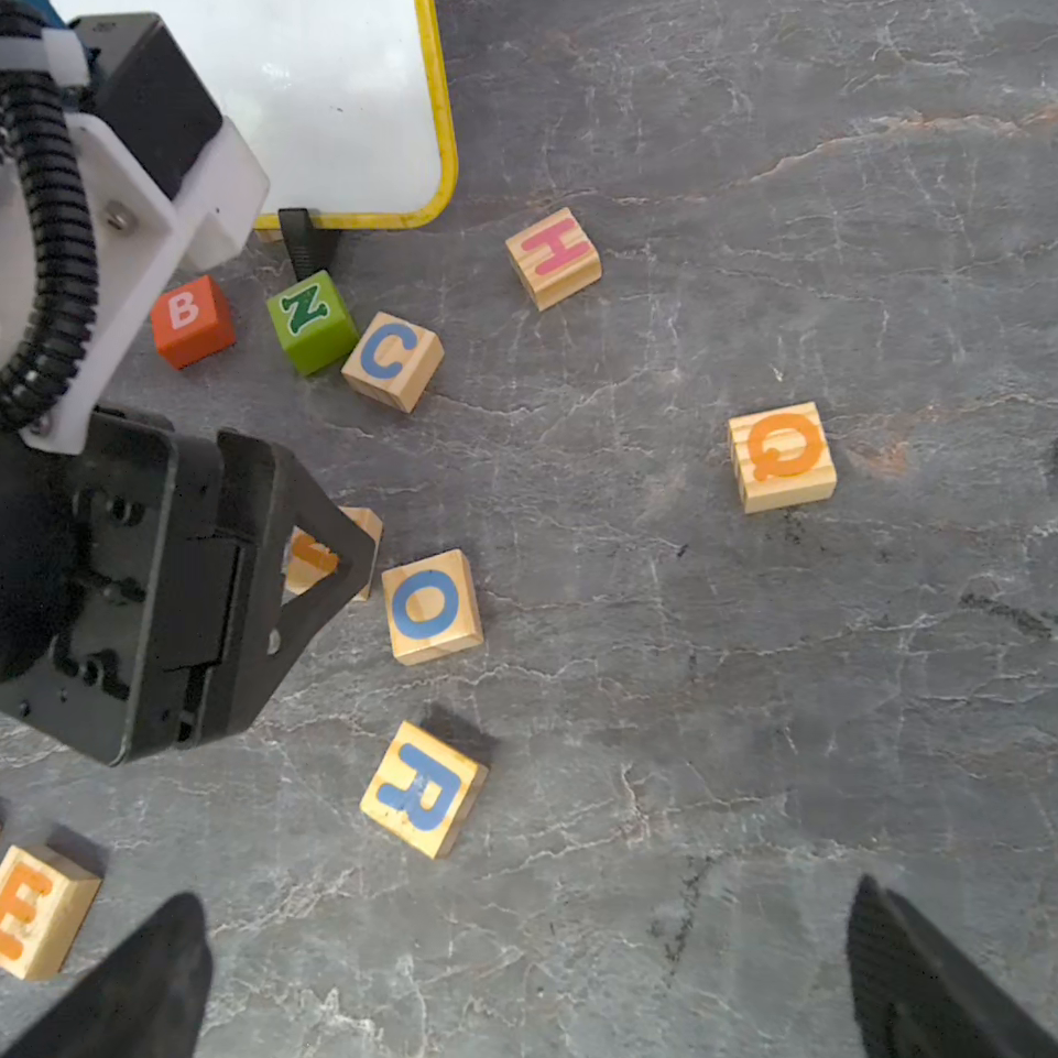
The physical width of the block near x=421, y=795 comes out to 0.03m.
